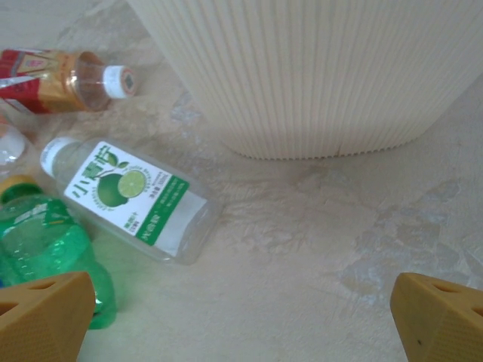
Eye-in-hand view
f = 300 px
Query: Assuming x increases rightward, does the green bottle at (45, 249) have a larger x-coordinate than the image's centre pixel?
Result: No
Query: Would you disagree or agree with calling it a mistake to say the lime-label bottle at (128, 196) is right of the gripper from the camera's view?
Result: Agree
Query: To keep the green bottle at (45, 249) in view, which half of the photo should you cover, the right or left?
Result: Right
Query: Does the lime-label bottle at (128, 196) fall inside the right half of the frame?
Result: No
